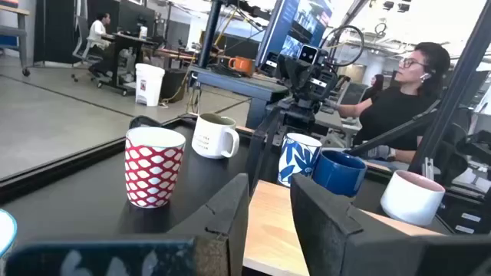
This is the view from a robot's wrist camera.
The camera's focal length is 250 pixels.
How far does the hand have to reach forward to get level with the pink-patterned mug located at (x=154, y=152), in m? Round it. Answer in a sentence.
In the pointing direction, the distance still to close between the jaws and the pink-patterned mug located at (x=154, y=152) is 0.22 meters.
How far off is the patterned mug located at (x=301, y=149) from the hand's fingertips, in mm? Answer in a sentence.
The patterned mug located at (x=301, y=149) sits 428 millimeters from the gripper's fingertips.
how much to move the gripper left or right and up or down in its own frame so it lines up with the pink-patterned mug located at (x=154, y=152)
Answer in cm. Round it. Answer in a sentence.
To line the gripper up with the pink-patterned mug located at (x=154, y=152) in its own frame, it should move 14 centimeters to the left and 8 centimeters down.
